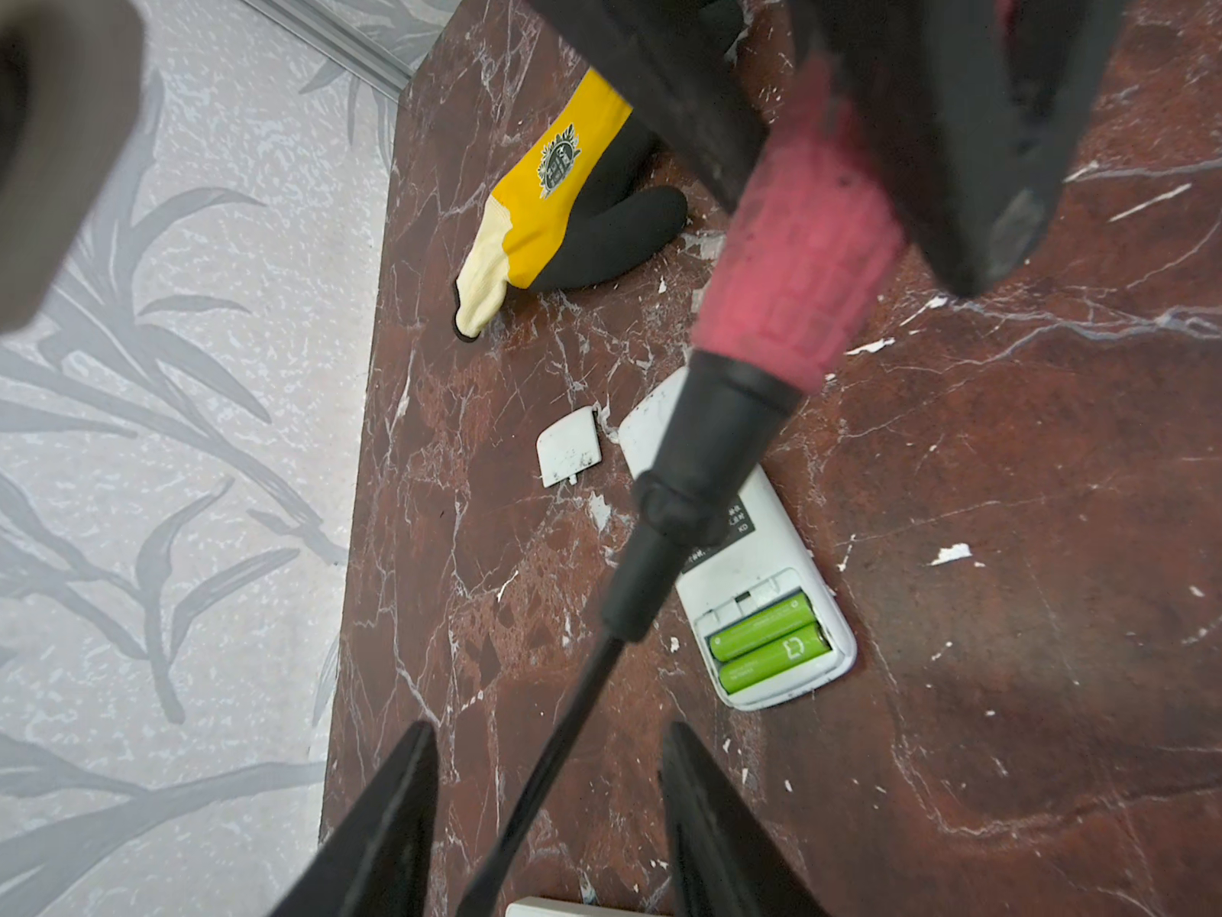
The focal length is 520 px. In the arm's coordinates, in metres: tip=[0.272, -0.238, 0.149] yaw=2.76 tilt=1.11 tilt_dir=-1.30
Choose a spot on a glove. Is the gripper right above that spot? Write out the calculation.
Glove: at (565, 231)
Where the gripper would land: (853, 698)
Gap right in the picture ≈ -0.106 m
Gap up in the picture ≈ 0.239 m
Picture right, in the arm's axes = (cos(yaw), sin(yaw)) = (cos(2.76), sin(2.76)) = (-0.928, 0.372)
Picture up, in the arm's axes = (-sin(yaw), cos(yaw)) = (-0.372, -0.928)
Move = gap right × picture right + gap up × picture up = -0.106 × (-0.928, 0.372) + 0.239 × (-0.372, -0.928) = (0.009, -0.261) m
Target = tip + move = (0.272, -0.238) + (0.009, -0.261) = (0.281, -0.499) m
Length of the move = √(0.009² + (-0.261)²) = 0.261 m
Lined up (within 0.02 m)? 0.261 ≥ 0.02, so no
